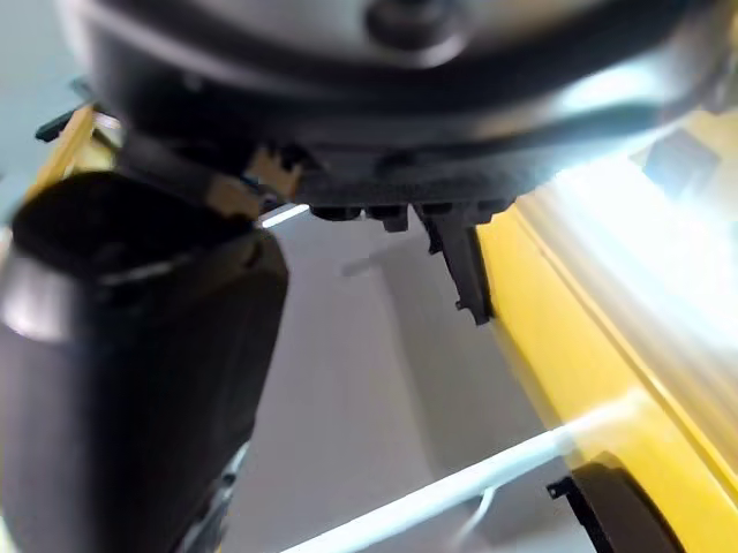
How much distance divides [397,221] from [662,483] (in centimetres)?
22.5

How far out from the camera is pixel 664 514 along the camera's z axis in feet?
0.689

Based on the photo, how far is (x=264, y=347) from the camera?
0.066 m

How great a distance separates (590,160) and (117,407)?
8.1cm

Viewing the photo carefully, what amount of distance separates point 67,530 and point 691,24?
10.4 cm

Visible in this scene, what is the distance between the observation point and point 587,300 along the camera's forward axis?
0.643 ft

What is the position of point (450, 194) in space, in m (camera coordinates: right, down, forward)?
(0.017, -0.020, 0.077)

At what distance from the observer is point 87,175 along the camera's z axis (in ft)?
0.155

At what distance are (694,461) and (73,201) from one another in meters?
0.238

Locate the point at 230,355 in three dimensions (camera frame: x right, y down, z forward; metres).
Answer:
(-0.023, 0.011, 0.056)

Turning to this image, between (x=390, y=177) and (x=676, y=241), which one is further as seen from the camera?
(x=676, y=241)

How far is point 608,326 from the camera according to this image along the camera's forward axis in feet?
0.611

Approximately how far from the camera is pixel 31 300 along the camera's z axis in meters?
0.037

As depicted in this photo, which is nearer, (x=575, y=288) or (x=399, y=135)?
(x=399, y=135)

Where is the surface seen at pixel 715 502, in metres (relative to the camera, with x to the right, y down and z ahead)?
(0.158, 0.101, 0.155)

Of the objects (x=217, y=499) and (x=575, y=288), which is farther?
(x=575, y=288)

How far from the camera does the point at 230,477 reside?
2.79 inches

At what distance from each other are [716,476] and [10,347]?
0.231 m

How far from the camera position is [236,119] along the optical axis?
48 mm

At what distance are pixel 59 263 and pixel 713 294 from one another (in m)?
0.222

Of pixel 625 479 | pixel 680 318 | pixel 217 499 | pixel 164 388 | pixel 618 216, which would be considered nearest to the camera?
pixel 164 388

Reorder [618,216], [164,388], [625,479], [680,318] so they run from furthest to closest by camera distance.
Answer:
[625,479] > [618,216] > [680,318] > [164,388]

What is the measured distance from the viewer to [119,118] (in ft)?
0.162
